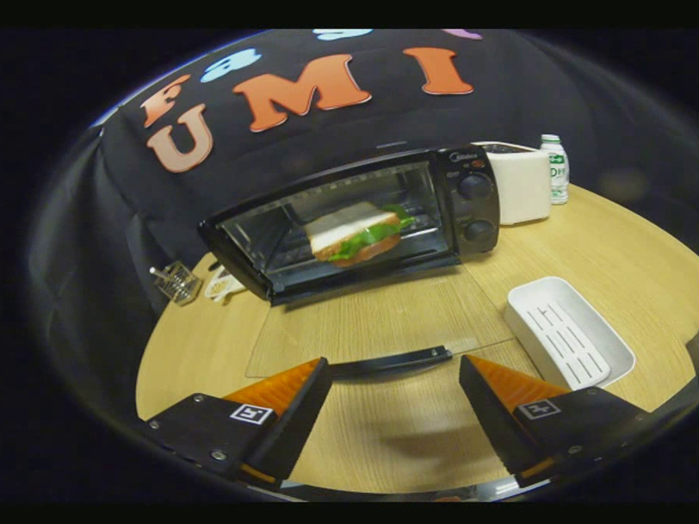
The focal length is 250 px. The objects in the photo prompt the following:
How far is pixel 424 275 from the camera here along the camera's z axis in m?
0.328

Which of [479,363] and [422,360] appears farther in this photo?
[422,360]

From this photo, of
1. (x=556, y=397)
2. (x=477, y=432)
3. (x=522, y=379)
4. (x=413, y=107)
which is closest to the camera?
(x=556, y=397)

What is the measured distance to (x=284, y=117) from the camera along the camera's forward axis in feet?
2.353

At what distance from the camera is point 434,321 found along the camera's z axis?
255mm

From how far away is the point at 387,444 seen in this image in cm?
15.0

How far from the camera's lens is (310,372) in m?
0.129

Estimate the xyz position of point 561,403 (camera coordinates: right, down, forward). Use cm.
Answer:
(7.6, 6.2, 5.1)

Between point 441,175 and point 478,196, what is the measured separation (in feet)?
0.171

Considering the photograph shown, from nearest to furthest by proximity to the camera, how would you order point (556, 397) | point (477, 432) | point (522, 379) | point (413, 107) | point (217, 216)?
point (556, 397) < point (522, 379) < point (477, 432) < point (217, 216) < point (413, 107)

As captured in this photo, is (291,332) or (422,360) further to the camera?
(291,332)

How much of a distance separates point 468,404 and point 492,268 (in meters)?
0.210

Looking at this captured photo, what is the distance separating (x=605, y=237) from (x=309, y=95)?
953 millimetres

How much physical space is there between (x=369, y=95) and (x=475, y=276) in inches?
30.66

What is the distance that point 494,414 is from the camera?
0.071m

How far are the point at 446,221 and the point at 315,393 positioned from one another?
0.243 metres

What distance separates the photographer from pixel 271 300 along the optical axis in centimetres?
34.1

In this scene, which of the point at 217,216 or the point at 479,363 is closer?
the point at 479,363

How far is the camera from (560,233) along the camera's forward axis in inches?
11.94

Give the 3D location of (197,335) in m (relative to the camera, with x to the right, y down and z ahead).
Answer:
(-0.297, 0.150, 0.386)

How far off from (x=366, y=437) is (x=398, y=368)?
0.272ft

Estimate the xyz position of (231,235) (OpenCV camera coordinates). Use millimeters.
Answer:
(-152, -39, 291)

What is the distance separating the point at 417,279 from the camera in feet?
1.072
